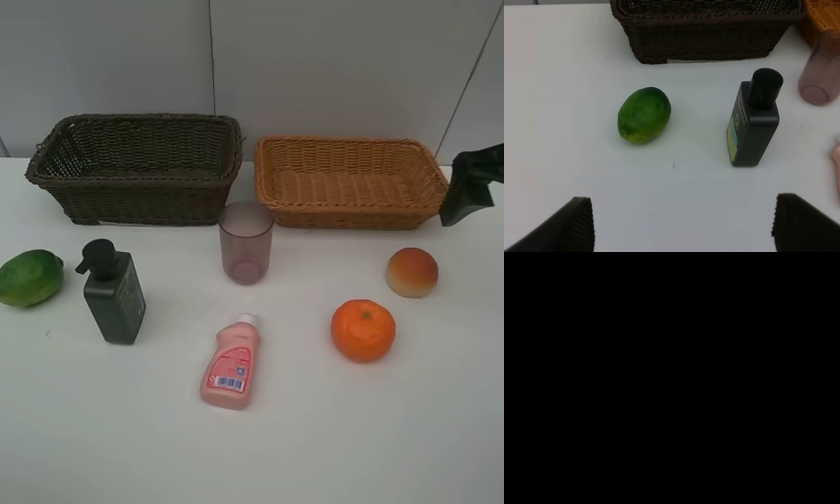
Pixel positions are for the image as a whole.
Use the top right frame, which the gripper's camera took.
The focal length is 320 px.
Please report the distance between the fingertips and the cup located at (x=820, y=71).
=> 403 millimetres
Please estimate how far the fruit located at (x=644, y=115) lies ahead of the gripper tips along its pointing axis.
=> 265 millimetres
what's the side-to-side gap from the fingers to the fruit located at (x=644, y=115)
=> left by 39 millimetres
